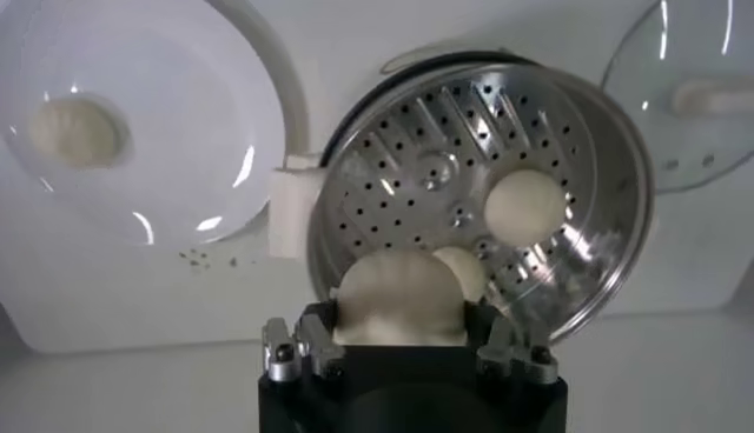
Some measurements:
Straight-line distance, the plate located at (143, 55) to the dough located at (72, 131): five inches.
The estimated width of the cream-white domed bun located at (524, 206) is three inches.
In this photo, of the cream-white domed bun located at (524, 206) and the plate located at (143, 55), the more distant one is the plate.
